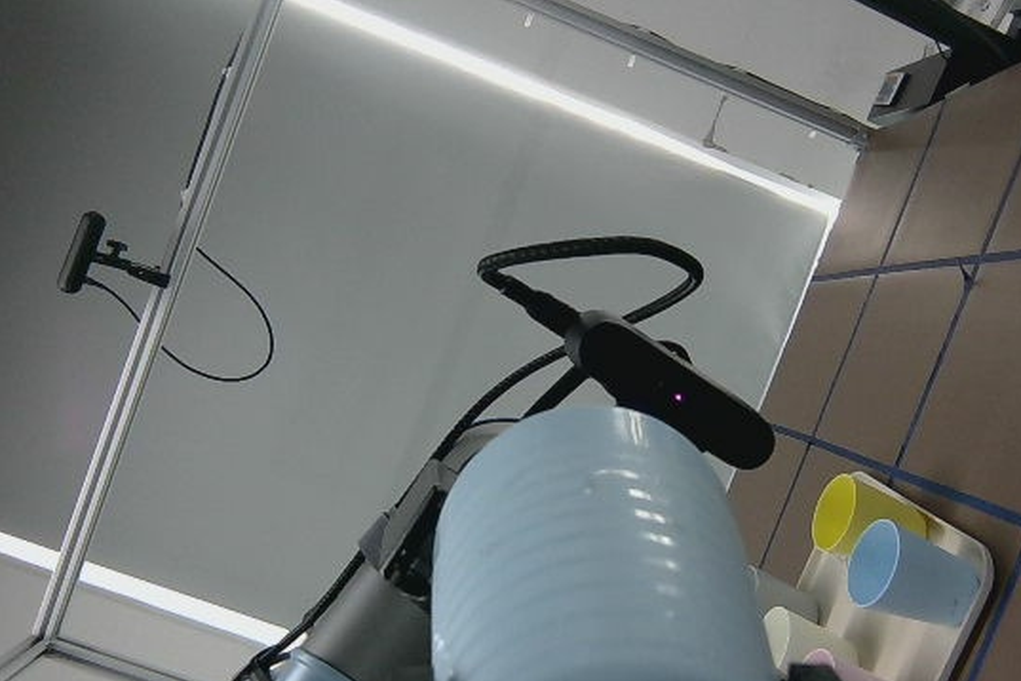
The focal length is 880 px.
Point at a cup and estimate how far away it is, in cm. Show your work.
Pixel: (900, 575)
Edges: (895, 613), (931, 542)
Size in the image = √((931 − 895)² + (613 − 542)²) = 80 px
Physical size ≈ 6.6 cm
Depth = focal length × physical size / size in the image = 880 × 6.6 / 80 = 72.6 cm
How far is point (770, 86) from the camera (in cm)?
136.9
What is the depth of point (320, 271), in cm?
219.4
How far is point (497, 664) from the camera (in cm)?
13.6
